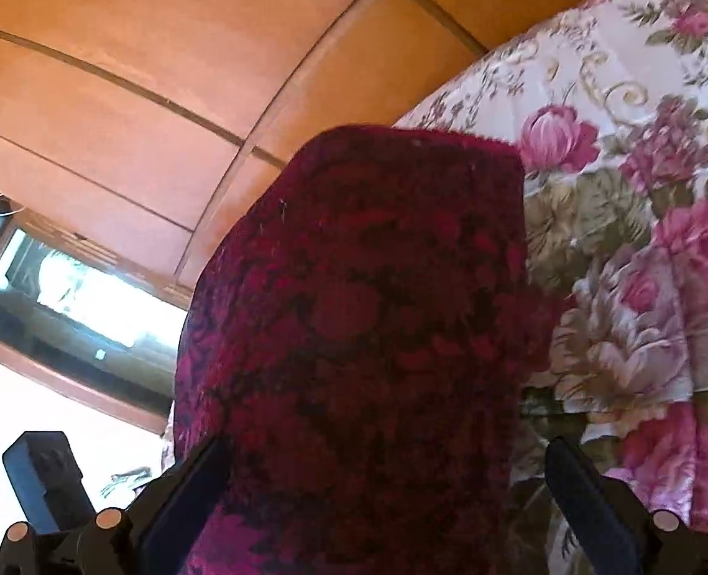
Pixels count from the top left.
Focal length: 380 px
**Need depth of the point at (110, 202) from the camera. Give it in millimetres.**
881 mm

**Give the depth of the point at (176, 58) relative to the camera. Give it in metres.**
0.472 m

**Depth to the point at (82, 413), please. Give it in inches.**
74.2 in

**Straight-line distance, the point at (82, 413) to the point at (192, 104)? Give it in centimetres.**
224.3 cm

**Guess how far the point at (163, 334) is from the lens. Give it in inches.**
122.0 in

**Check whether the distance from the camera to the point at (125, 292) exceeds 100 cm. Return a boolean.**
true

